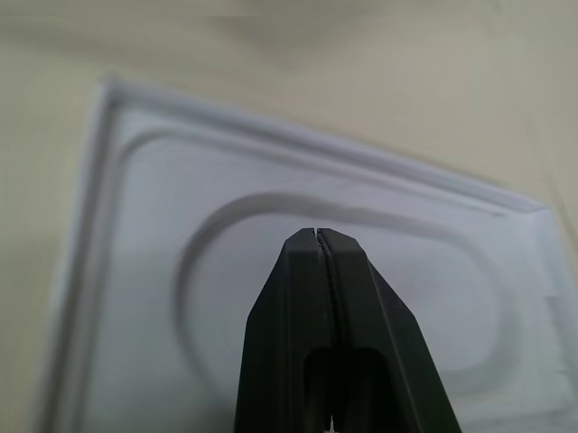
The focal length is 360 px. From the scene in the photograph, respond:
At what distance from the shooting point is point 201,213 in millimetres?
108

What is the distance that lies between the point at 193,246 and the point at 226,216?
0.049ft

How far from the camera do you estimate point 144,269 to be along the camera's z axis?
9.4 centimetres

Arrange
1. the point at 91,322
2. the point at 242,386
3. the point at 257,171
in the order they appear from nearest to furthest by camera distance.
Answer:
the point at 242,386
the point at 91,322
the point at 257,171

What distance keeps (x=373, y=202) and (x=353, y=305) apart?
0.081m

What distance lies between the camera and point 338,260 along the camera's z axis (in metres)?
0.073

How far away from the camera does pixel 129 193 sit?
101 mm

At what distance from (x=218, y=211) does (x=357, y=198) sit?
0.055m

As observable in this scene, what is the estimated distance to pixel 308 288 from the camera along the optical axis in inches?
2.62

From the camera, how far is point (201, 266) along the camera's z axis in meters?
0.099

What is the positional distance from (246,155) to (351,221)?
0.149ft

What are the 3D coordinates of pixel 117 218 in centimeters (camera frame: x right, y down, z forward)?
(-4.6, 0.1, 9.7)

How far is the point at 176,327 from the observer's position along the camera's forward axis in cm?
9.0

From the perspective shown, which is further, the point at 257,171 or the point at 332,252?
the point at 257,171

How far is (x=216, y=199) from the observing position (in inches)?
4.40

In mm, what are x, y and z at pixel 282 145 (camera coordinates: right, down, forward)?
(-1, -25, 127)

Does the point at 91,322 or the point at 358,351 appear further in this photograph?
the point at 91,322

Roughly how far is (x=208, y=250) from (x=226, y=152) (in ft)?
0.113

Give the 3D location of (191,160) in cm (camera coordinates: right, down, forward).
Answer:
(-2.9, -1.8, 11.2)

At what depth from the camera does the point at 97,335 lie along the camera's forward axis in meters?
0.085

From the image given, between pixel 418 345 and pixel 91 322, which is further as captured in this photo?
pixel 91 322

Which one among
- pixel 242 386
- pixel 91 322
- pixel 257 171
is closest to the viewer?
pixel 242 386
